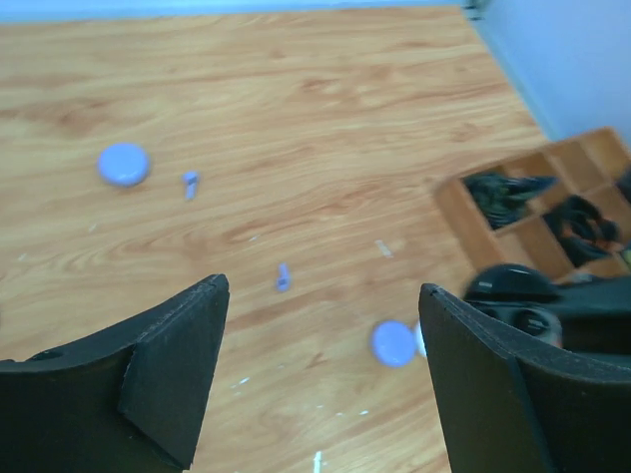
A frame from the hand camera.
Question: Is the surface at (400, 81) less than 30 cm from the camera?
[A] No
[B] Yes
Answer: [A]

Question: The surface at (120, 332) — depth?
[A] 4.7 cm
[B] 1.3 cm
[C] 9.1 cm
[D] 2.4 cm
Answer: [C]

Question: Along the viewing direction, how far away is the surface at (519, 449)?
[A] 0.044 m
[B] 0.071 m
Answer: [B]

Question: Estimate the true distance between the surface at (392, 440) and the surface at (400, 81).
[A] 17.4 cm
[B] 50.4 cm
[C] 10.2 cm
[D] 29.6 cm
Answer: [B]

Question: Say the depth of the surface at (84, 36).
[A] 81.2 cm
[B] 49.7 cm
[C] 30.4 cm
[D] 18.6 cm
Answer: [B]

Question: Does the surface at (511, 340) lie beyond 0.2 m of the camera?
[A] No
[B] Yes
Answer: [A]

